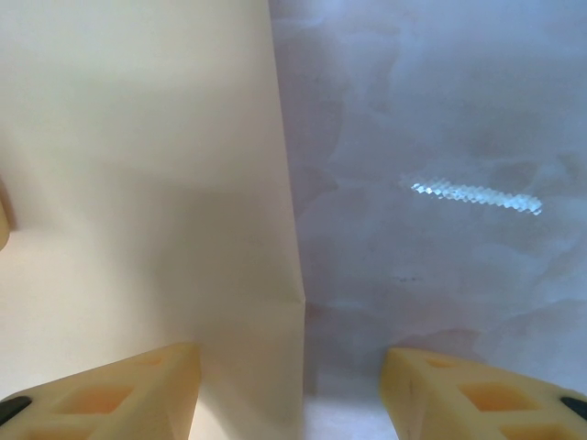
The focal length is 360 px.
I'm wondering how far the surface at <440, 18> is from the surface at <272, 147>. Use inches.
1.7 inches
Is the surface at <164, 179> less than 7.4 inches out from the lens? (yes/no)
yes
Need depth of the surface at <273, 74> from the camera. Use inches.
3.1 inches
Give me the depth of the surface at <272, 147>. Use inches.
3.2 inches
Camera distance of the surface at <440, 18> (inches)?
2.9 inches
